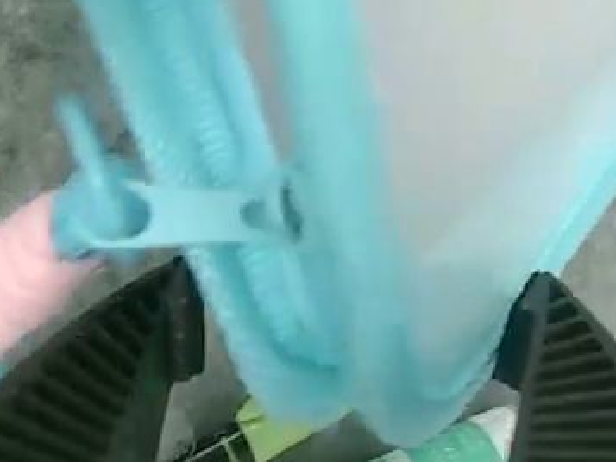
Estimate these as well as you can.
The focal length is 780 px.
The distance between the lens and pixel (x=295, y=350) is 4.8 inches.
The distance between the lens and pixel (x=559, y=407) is 3.9 inches.
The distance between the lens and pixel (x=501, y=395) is 8.6 inches.
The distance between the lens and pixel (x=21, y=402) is 3.7 inches.
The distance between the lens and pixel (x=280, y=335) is 4.7 inches.
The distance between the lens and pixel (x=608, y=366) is 4.3 inches.
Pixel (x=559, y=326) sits 4.6 inches from the camera.
